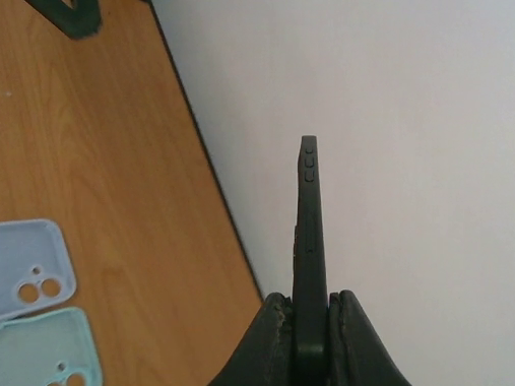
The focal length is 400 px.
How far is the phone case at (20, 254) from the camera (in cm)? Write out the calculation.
Actual size ≈ 7.7 cm
Edges: (17, 222), (27, 313)
Size in the image = √((27 - 17)² + (313 - 222)²) = 92 px
Depth = focal length · actual size / size in the image = 400 · 7.7 / 92 = 33.5 cm
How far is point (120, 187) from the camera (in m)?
0.44
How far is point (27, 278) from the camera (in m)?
0.32
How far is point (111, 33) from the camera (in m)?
0.55
